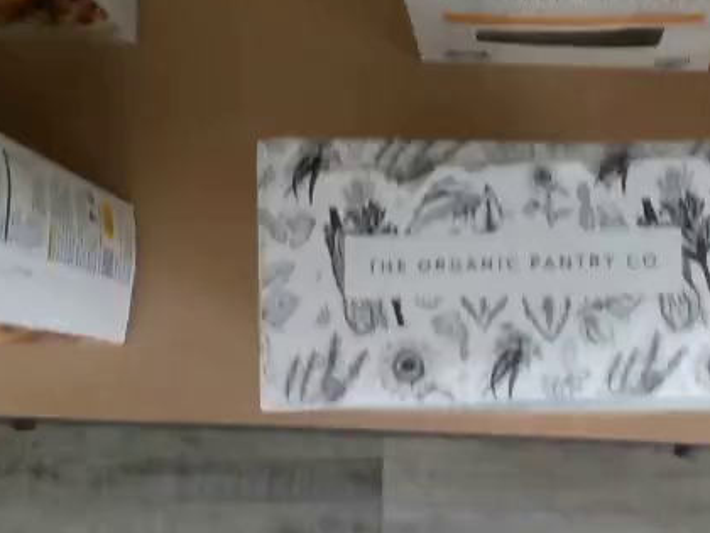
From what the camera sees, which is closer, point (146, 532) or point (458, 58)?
point (458, 58)

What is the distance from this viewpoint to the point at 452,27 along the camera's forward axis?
1.248 ft

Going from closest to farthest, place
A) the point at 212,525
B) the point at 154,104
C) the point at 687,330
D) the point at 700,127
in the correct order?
the point at 687,330, the point at 700,127, the point at 154,104, the point at 212,525

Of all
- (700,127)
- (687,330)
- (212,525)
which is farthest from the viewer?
(212,525)

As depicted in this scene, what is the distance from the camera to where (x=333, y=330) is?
0.776 feet

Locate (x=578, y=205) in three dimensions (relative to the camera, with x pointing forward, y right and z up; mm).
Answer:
(227, 51, 14)

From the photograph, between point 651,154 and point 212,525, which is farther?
point 212,525

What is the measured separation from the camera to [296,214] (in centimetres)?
24.0

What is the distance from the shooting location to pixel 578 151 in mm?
233

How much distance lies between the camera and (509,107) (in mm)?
424

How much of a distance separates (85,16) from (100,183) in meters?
0.069

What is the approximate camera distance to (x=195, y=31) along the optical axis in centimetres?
44.5

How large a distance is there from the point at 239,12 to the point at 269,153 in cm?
21.7

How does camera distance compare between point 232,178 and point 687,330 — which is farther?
point 232,178

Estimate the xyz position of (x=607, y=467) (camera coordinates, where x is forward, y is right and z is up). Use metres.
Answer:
(0.473, 0.119, -0.095)

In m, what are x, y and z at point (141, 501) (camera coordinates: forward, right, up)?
(0.498, -0.102, -0.112)

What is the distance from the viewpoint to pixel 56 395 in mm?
433

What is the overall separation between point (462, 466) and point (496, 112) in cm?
16.9

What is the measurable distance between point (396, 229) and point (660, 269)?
6.0cm

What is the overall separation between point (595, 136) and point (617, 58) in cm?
3.3

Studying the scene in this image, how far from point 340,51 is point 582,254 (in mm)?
235

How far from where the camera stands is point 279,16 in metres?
0.442

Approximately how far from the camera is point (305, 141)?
245 mm
